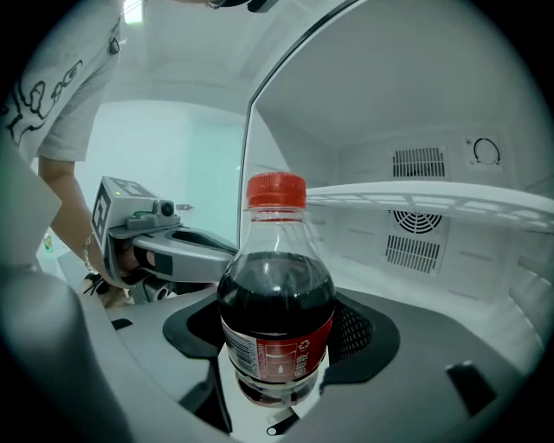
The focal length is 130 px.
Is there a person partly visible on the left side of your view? Yes, a person's arm and part of their shirt can be seen on the left.
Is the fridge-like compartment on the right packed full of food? No, it looks empty.
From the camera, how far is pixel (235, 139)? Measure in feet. 5
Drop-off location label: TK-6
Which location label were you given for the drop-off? TK-6
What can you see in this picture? A bottle of dark drink with a red cap is held between the black gripper fingers in front of an open, white, fridge-like compartment, while a person on the left holds another handheld device.
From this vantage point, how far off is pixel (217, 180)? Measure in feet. 5
